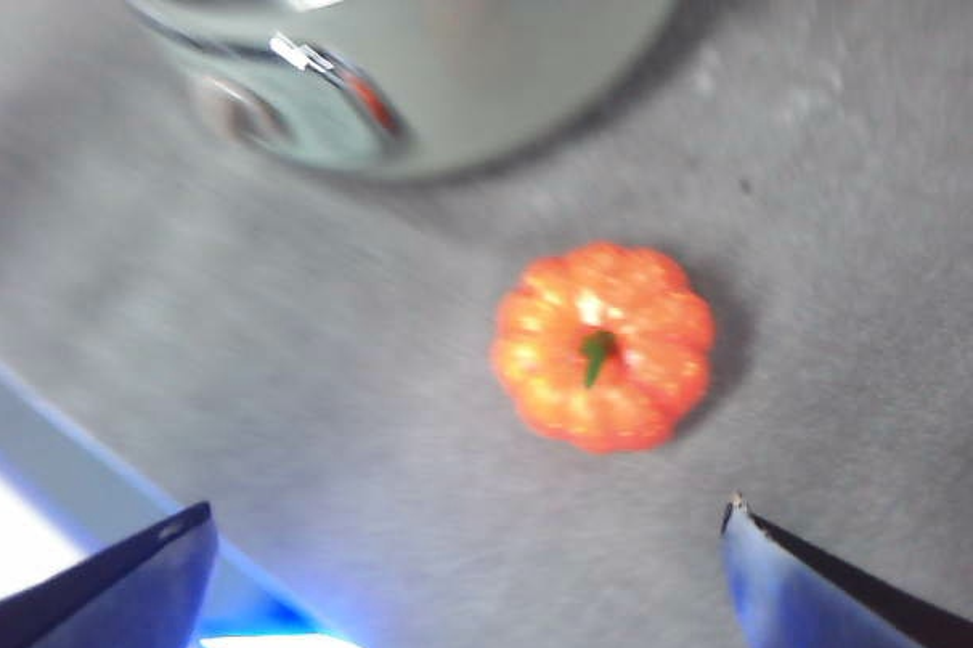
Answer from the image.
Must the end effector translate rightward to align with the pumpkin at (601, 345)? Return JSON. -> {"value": true}
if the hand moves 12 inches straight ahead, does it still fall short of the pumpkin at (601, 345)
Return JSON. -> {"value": false}
